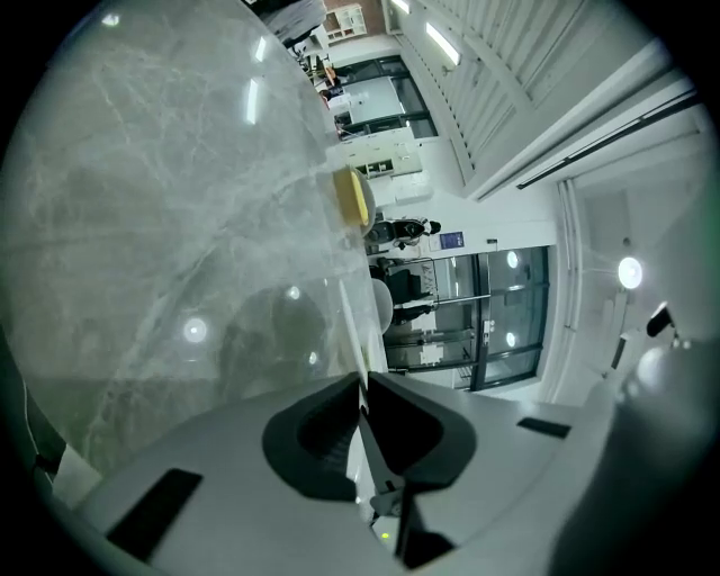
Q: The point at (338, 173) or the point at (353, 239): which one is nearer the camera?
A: The point at (338, 173).
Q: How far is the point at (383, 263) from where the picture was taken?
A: 299 cm.
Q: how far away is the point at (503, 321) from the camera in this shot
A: 308 cm.
